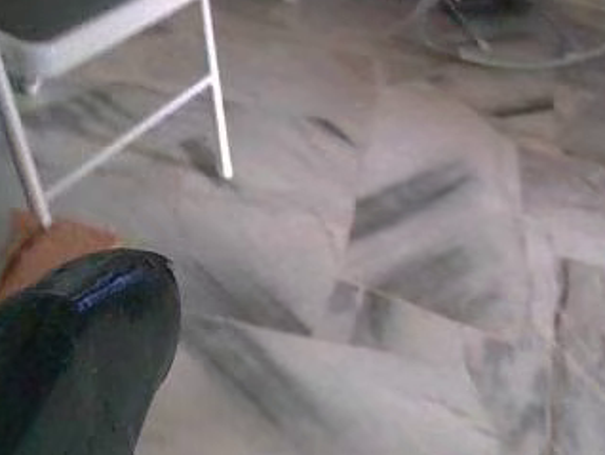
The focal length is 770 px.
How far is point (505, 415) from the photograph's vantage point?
3.498ft

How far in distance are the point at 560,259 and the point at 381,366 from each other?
447 millimetres

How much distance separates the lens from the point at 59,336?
0.235ft

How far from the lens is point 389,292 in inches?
47.87

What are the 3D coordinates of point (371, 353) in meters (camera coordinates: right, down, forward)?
(0.102, 0.182, 1.115)

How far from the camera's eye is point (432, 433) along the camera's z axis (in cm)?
102.7

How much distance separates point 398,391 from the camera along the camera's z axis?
1.071 meters

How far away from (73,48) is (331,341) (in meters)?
0.528

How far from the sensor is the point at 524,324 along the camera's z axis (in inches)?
47.49

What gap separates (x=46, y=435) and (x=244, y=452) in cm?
94.0

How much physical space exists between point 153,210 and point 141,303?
3.974ft

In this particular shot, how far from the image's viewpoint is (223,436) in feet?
3.214

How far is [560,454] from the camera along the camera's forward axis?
3.377 ft

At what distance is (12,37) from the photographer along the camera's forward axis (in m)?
0.854

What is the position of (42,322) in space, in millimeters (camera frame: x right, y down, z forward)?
(-24, 9, 73)

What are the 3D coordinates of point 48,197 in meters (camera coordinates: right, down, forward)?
(-0.314, -0.038, 0.983)

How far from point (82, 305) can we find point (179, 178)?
1.290m
